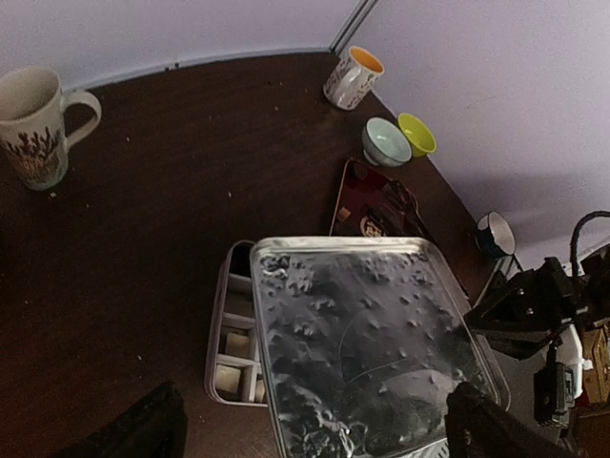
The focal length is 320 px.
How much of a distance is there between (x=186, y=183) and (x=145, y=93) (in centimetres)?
20.0

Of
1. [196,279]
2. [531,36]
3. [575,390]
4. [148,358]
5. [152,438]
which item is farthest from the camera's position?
[531,36]

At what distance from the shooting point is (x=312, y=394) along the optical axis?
188mm

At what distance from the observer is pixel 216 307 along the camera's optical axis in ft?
1.12

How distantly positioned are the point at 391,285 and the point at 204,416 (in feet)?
0.82

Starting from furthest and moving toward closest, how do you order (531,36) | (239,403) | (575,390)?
1. (531,36)
2. (239,403)
3. (575,390)

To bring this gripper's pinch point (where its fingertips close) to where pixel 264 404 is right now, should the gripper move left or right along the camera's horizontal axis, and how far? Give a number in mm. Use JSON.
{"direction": "left", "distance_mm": 51}

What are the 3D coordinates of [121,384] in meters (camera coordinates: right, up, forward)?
(-0.207, -0.157, 0.280)

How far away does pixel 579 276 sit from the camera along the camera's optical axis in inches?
10.01

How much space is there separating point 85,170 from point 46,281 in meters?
0.16

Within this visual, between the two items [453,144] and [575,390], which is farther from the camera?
[453,144]

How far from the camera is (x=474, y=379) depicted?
219 mm

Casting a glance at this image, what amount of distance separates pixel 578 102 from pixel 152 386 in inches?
34.84

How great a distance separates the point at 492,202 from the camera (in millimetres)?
734

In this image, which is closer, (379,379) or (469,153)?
(379,379)

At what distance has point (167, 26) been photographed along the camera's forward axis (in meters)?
0.43

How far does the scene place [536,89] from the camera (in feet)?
1.76

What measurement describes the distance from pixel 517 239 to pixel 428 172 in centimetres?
30.4

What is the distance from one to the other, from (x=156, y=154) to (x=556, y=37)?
796 mm

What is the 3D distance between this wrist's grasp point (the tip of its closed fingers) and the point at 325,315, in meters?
0.13

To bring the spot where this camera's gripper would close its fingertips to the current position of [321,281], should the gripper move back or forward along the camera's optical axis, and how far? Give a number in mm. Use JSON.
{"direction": "forward", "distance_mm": 148}

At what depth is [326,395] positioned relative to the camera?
190mm

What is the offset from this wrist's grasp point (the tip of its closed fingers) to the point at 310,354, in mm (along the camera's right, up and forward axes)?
(-3, -25, 112)

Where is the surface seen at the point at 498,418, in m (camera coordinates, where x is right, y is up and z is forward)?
(0.049, -0.047, 0.066)

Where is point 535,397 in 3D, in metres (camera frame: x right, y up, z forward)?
(0.199, -0.142, 0.216)

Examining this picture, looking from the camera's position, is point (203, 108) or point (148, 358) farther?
point (203, 108)

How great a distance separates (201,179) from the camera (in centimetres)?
43.4
